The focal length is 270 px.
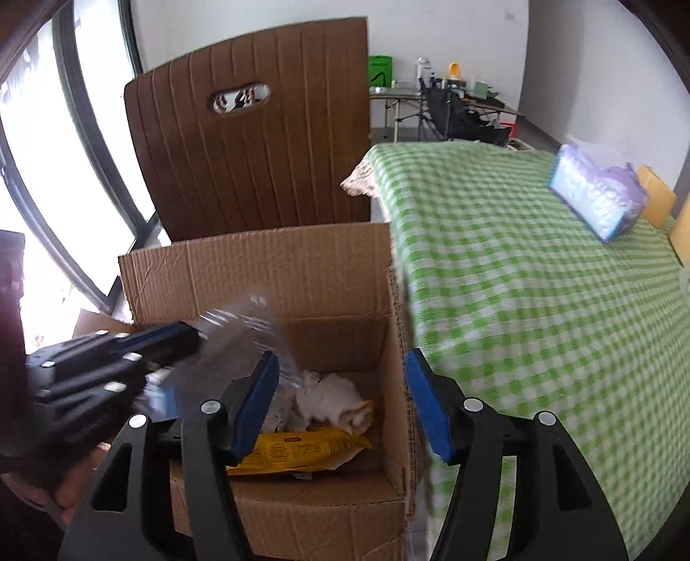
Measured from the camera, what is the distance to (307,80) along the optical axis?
0.29 meters

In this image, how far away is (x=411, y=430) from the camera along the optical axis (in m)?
0.11

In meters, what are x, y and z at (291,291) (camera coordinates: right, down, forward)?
(-0.045, 0.005, 0.230)

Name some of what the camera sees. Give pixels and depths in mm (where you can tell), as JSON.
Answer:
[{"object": "white knit glove", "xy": [328, 397]}, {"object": "yellow wrapper", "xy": [302, 449], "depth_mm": 256}, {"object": "green checked cloth", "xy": [518, 281], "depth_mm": 145}, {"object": "clear plastic clamshell", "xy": [242, 328]}, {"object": "open cardboard box", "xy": [259, 276], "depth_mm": 227}, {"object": "purple tissue pack", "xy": [600, 194]}]

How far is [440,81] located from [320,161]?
1.87m

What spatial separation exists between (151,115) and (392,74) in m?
1.99

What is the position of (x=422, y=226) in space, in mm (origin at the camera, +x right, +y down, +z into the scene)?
(56, -42, 178)

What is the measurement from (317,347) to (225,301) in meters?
0.11

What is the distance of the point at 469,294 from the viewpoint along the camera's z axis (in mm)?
143

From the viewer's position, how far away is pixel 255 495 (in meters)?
0.16

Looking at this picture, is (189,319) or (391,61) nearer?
(189,319)

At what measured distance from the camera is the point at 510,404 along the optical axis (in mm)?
103

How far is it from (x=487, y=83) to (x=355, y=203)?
2344mm

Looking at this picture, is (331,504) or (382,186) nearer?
(331,504)

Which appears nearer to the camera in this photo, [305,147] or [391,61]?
[305,147]

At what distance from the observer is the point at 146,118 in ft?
0.89

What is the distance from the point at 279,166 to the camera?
1.214 ft

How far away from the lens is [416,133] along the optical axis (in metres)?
1.81
